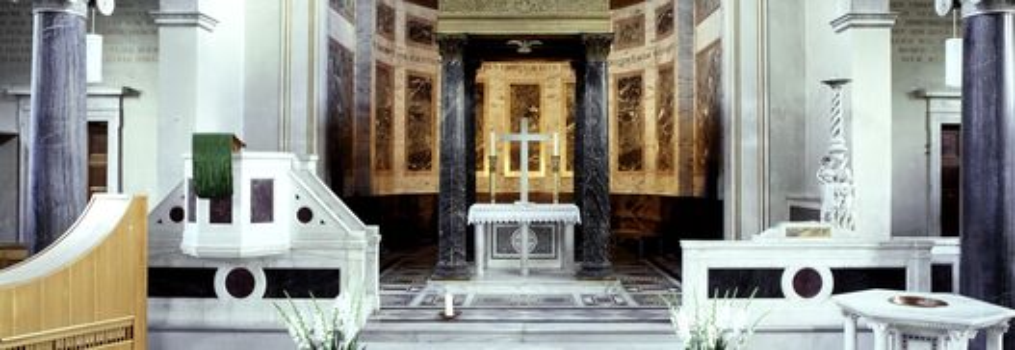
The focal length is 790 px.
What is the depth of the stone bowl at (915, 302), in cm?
508.6
